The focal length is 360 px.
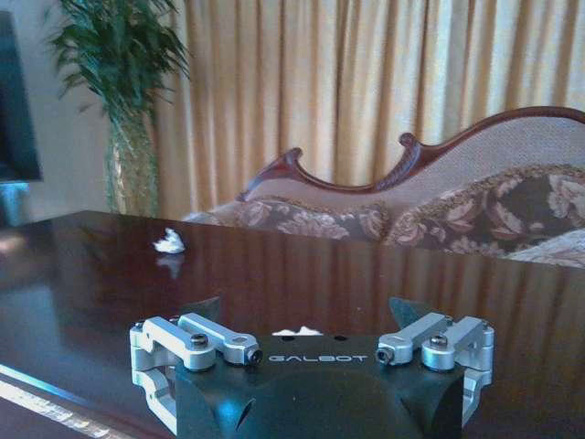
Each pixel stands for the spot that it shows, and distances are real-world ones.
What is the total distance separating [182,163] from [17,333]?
255.1 centimetres

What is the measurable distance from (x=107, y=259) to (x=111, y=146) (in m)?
1.78

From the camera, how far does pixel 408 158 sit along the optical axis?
5.544ft

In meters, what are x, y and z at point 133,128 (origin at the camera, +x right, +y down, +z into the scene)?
(-0.909, -0.550, 2.094)

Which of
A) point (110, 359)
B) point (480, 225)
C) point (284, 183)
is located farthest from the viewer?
point (284, 183)

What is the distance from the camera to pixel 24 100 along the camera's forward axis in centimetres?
207.7

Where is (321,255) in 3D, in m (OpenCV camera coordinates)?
(0.051, 0.052, 0.554)

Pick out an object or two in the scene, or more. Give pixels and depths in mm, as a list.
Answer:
- table (274,283): 463 mm

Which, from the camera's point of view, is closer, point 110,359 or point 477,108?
point 110,359

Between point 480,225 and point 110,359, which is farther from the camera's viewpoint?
point 480,225

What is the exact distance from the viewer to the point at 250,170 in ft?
8.56

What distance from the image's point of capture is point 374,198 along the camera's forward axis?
1.72 metres

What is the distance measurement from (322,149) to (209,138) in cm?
86.2

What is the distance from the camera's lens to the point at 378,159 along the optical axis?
2.25 meters

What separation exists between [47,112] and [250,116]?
55.24 inches

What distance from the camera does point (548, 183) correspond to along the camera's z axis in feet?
4.12

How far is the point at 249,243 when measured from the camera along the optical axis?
61.6 cm

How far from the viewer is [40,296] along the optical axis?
1.446 feet
